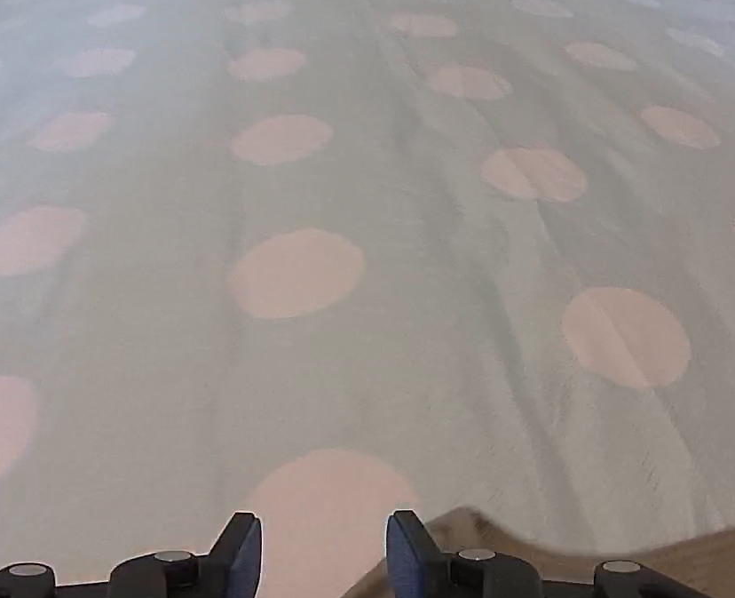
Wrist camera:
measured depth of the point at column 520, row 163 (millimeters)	429
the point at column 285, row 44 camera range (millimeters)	581
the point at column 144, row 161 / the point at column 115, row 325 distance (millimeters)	163
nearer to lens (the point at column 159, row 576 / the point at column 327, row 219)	point at column 159, row 576
